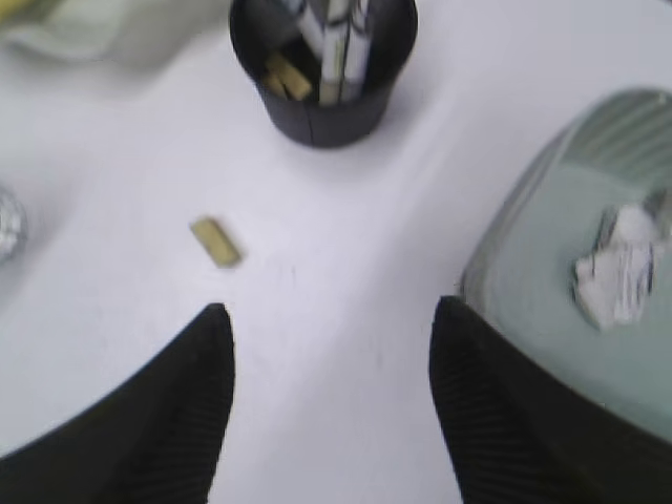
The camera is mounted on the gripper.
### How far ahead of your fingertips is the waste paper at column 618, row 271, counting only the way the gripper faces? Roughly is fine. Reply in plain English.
The waste paper is 16 centimeters ahead.

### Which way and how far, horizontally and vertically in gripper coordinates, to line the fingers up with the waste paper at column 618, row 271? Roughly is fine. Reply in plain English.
You'd move 17 centimeters to the right and 7 centimeters down.

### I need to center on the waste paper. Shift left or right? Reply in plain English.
I'd say right.

